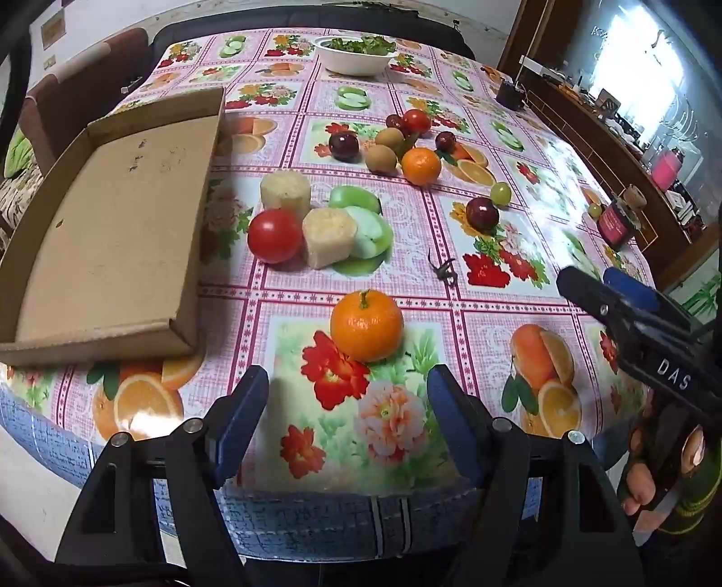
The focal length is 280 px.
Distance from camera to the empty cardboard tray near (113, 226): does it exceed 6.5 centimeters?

Yes.

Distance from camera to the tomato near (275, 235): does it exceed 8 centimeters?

Yes.

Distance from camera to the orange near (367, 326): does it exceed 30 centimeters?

No.

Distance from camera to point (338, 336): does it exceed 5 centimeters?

Yes.

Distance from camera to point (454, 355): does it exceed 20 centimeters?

No.

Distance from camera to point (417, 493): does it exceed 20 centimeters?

No.

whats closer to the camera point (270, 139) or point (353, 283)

point (353, 283)

